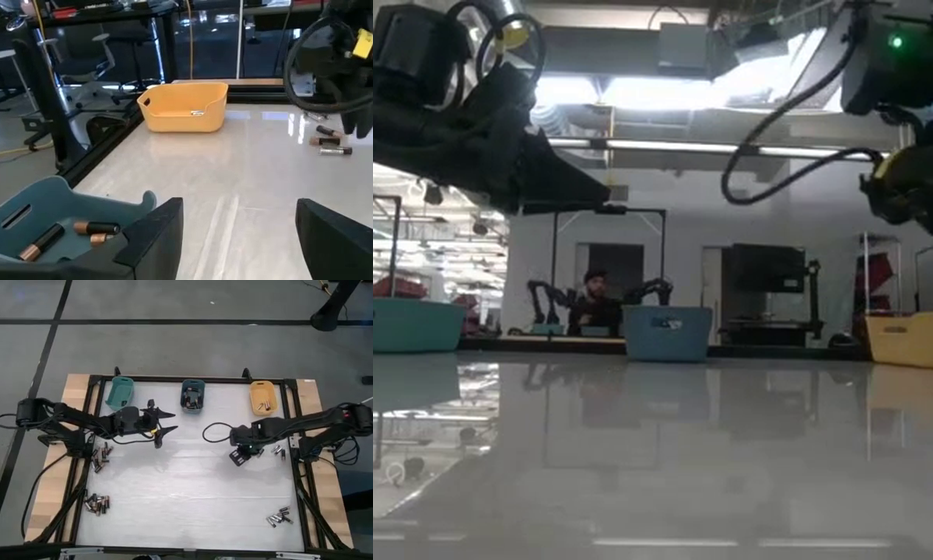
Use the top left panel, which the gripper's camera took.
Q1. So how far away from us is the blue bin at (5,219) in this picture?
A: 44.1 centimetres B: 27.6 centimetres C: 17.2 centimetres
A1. B: 27.6 centimetres

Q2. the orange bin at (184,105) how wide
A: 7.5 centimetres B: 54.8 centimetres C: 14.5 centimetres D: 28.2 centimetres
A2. C: 14.5 centimetres

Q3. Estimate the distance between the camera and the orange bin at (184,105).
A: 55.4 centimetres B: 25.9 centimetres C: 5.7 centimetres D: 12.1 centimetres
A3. A: 55.4 centimetres

